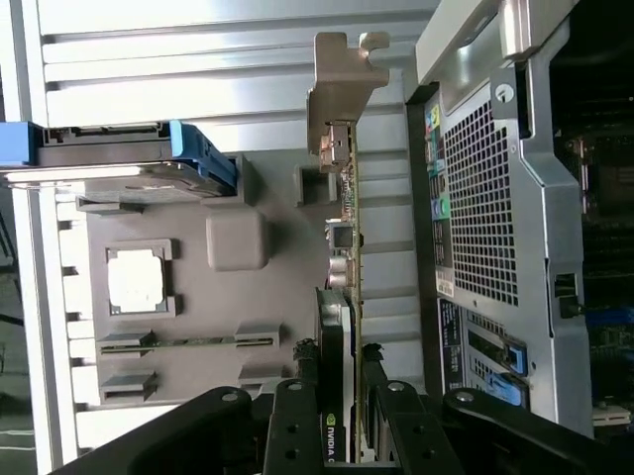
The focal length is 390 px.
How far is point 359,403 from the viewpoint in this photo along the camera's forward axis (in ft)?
0.45

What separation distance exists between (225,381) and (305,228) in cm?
14.7

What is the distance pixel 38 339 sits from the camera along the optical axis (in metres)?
0.33

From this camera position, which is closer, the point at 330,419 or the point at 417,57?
the point at 330,419

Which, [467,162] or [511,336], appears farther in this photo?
[467,162]

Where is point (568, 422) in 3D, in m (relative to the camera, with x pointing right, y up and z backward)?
(0.112, -0.080, -0.171)

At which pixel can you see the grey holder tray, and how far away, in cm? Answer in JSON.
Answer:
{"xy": [238, 306], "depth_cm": 33.0}

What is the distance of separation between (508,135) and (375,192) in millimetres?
150

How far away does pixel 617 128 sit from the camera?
1.047 ft

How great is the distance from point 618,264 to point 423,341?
17.4 cm

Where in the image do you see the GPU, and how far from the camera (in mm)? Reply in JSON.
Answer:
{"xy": [347, 263], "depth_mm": 148}

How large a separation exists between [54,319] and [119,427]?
10.9 centimetres

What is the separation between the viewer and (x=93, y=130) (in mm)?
176

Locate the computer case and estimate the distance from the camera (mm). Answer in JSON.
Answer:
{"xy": [485, 199], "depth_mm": 225}

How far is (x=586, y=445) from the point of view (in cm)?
8.0

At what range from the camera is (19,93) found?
331mm

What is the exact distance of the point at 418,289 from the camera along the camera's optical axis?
1.063ft

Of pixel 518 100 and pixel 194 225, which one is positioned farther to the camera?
pixel 194 225

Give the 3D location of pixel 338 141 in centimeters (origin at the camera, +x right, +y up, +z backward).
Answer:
(0.8, 3.8, -14.5)

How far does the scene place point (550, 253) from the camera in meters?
0.17
